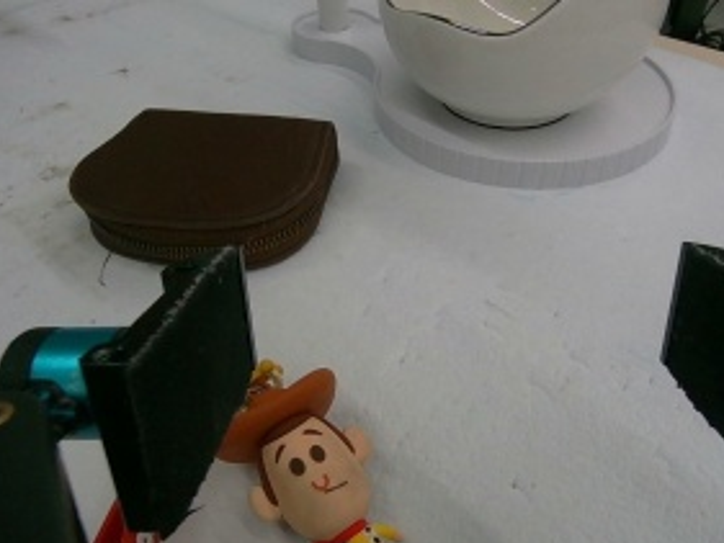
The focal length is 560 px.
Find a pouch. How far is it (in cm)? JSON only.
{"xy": [204, 181], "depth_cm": 22.9}
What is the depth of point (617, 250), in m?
0.241
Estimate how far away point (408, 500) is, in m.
0.166
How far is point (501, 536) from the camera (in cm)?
15.8
